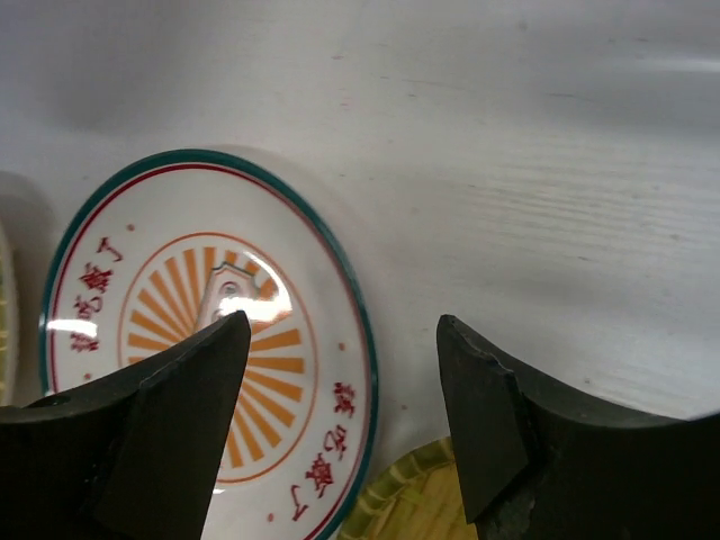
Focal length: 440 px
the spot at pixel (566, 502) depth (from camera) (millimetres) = 62
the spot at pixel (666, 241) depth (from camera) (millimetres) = 147
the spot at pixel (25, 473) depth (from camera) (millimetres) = 54
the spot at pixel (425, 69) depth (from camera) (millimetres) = 177
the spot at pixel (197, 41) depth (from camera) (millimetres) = 220
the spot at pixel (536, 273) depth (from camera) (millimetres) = 163
